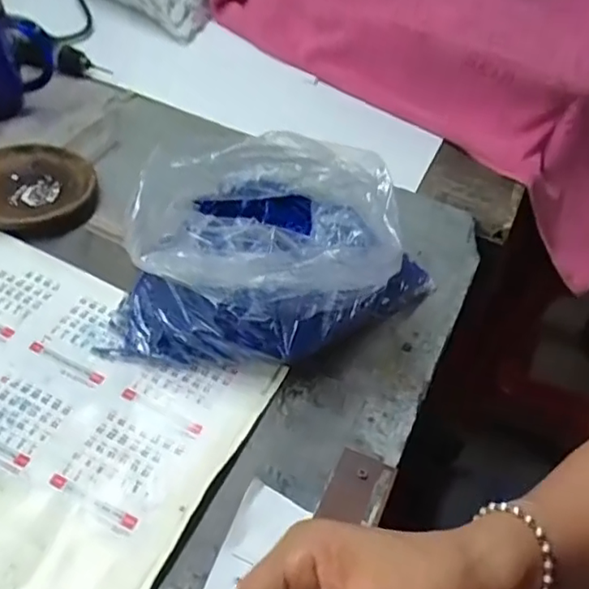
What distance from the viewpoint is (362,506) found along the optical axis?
36.4cm

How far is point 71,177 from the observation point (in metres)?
0.554

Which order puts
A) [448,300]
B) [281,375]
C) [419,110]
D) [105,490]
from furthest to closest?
[419,110], [448,300], [281,375], [105,490]

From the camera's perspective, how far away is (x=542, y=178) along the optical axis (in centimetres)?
65.5

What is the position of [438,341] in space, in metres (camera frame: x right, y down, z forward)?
(0.113, 0.036, 0.463)

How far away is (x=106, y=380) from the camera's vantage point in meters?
0.416

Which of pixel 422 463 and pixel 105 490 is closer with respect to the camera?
pixel 105 490

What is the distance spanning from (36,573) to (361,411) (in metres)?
0.220

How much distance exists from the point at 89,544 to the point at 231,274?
18.2 centimetres

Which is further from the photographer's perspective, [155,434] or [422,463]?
[422,463]

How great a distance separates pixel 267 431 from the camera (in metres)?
0.398

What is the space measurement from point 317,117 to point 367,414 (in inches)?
19.31

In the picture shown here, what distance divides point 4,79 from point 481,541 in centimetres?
60.5

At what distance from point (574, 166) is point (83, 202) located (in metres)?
0.517

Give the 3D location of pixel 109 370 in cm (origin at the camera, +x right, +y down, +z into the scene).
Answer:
(-13.2, 5.4, 42.2)

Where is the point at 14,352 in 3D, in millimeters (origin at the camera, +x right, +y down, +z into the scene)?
(-202, 42, 427)

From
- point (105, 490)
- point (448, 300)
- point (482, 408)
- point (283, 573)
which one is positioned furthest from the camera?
point (482, 408)

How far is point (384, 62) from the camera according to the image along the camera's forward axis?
815mm

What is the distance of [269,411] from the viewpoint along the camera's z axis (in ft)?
1.334

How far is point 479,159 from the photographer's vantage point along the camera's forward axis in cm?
67.2

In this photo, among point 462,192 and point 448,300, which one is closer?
point 448,300

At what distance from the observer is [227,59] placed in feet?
2.708

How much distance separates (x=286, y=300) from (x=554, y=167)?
0.412 meters
